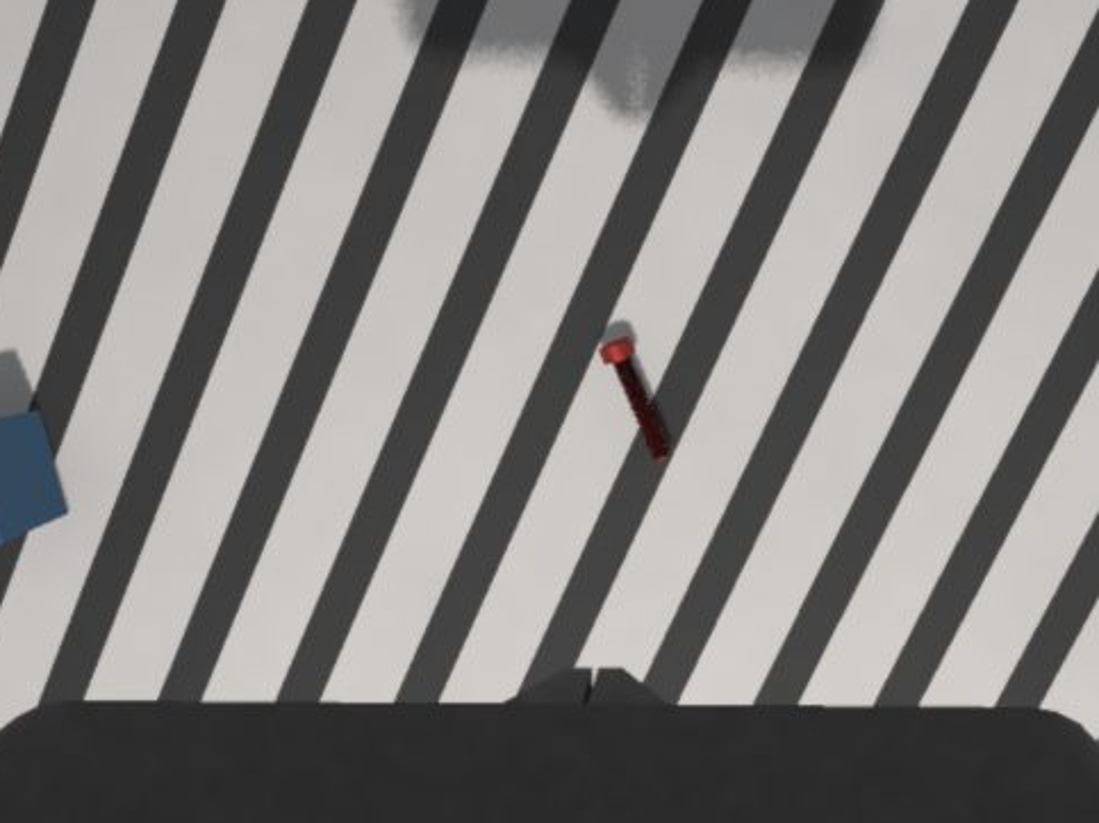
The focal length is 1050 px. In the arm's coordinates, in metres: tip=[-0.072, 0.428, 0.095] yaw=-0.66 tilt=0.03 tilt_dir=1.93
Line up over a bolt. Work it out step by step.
Bolt: pixel (635, 394)
Going straight down, the gripper lands at: (647, 458)
Gap right in the picture ≈ -0.003 m
Gap up in the picture ≈ 0.018 m
Picture right, in the arm's axes = (cos(yaw), sin(yaw)) = (cos(-0.66), sin(-0.66)) = (0.790, -0.613)
Picture up, in the arm's axes = (-sin(yaw), cos(yaw)) = (0.613, 0.790)
Move = gap right × picture right + gap up × picture up = -0.003 × (0.790, -0.613) + 0.018 × (0.613, 0.790) = (0.009, 0.016) m
Goal = tip + move = (-0.072, 0.428) + (0.009, 0.016) = (-0.063, 0.444) m
Length of the move = √(0.009² + 0.016²) = 0.018 m
Lined up already (within 0.02 m)? 0.018 < 0.02, so yes
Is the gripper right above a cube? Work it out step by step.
Cube: pixel (3, 480)
Going straight down, the gripper lands at: (647, 458)
Gap right in the picture ≈ -0.164 m
Gap up in the picture ≈ -0.004 m
Picture right, in the arm's axes = (cos(yaw), sin(yaw)) = (cos(-0.66), sin(-0.66)) = (0.790, -0.613)
Picture up, in the arm's axes = (-sin(yaw), cos(yaw)) = (0.613, 0.790)
Move = gap right × picture right + gap up × picture up = -0.164 × (0.790, -0.613) + (-0.004) × (0.613, 0.790) = (-0.132, 0.097) m
Goal = tip + move = (-0.072, 0.428) + (-0.132, 0.097) = (-0.204, 0.525) m
Length of the move = √((-0.132)² + 0.097²) = 0.164 m
Lined up (within 0.02 m)? 0.164 ≥ 0.02, so no
